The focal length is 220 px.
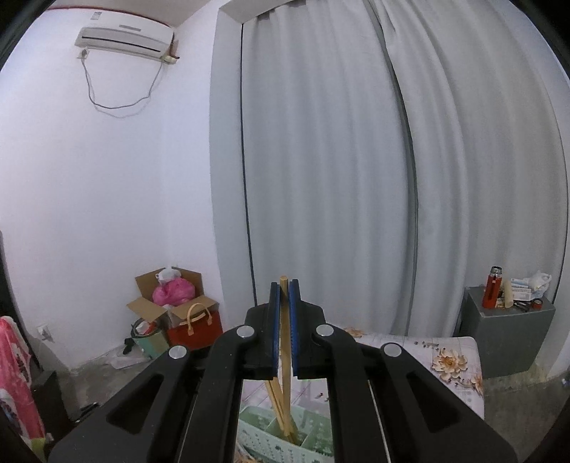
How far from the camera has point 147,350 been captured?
1.01 metres

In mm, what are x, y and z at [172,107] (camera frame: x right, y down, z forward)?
(-779, -898, 1212)

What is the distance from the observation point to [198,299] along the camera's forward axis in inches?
47.82

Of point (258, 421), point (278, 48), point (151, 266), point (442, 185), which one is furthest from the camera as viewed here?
point (151, 266)

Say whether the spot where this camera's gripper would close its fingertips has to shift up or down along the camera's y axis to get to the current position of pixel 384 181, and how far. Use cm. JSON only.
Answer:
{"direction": "up", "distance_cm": 28.7}

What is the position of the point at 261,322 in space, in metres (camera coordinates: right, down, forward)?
(-0.009, 0.035, 0.082)

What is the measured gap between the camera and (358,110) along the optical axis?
0.92 metres

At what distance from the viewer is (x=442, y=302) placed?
812mm

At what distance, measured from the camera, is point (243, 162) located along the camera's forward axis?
52.08 inches

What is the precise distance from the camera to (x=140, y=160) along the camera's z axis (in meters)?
1.25

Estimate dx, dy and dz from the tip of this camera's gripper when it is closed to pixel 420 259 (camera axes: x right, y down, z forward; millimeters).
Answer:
(610, 73, 702)

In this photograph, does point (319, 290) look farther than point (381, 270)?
Yes

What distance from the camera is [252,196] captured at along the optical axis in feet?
4.38

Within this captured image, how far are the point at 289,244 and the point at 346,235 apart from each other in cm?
34.5

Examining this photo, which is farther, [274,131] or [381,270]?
[274,131]

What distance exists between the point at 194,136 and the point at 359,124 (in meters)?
0.92

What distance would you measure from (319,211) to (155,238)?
3.767ft

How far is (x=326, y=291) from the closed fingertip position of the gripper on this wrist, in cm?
112.9

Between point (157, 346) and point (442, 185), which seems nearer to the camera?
point (442, 185)

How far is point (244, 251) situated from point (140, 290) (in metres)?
0.80

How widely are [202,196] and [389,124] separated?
1049 mm

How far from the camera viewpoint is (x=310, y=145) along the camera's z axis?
111.3 centimetres

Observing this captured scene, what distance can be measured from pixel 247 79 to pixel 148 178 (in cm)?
96.6

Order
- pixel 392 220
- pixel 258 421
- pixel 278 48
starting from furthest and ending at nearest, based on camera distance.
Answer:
pixel 278 48, pixel 392 220, pixel 258 421

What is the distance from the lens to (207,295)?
129.9 centimetres

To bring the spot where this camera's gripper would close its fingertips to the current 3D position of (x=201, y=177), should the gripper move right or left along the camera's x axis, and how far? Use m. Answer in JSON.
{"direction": "left", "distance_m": 0.462}

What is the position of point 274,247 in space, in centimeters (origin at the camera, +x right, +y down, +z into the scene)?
(-4.9, 7.6, 133.5)
